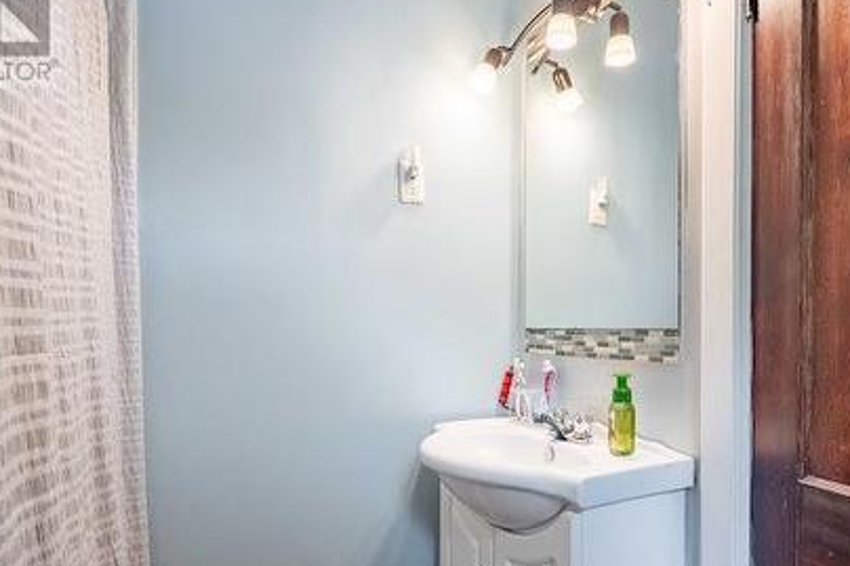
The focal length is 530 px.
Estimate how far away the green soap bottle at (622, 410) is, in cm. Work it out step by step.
Edges: (622, 373), (622, 456)
Physical span ≈ 17.9 cm
Span in the image = 456 - 373 = 83 px
Depth = focal length × physical span / span in the image = 530 × 17.9 / 83 = 114.3 cm
